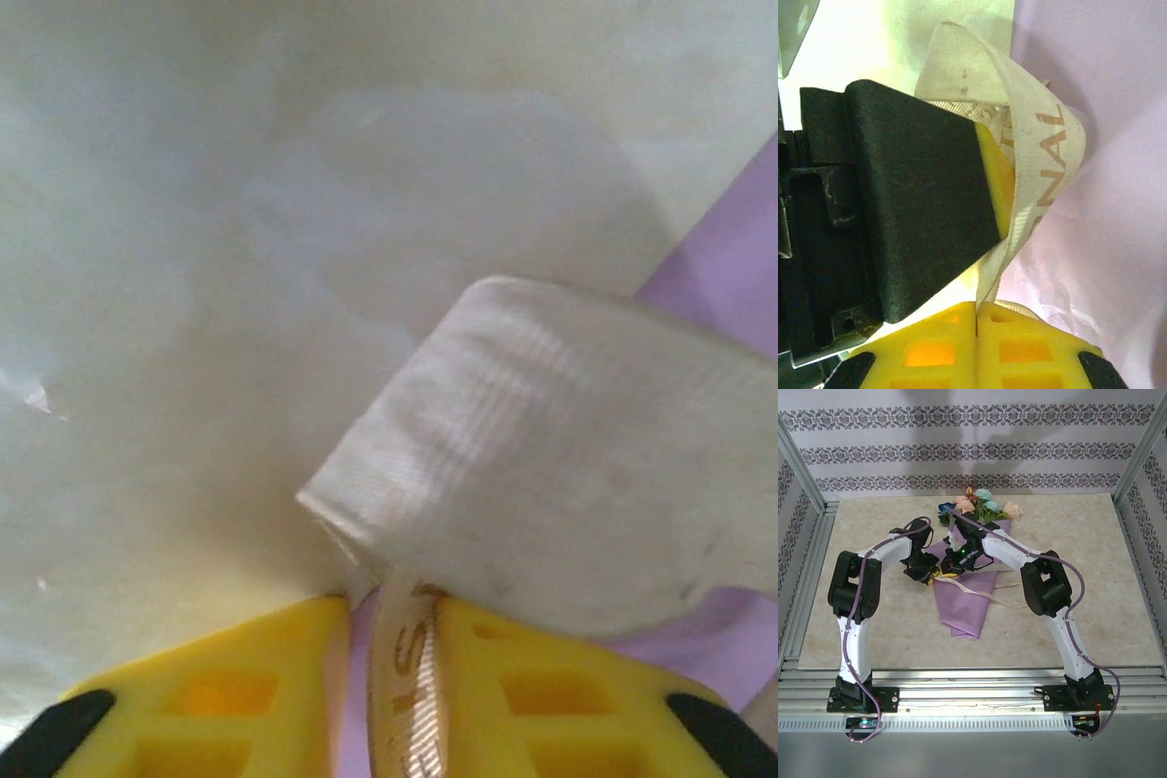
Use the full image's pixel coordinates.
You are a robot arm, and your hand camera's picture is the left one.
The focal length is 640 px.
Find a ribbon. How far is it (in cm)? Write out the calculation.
Pixel: (590, 471)
Edges: (604, 637), (744, 348)
Apparent span = sqrt((744 - 604)^2 + (637 - 348)^2) = 321 px
Real span: about 3.8 cm
Depth = focal length * real span / apparent span = 640 * 3.8 / 321 = 7.6 cm
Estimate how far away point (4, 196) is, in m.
0.05
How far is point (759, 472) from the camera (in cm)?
7.2
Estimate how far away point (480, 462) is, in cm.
6.8
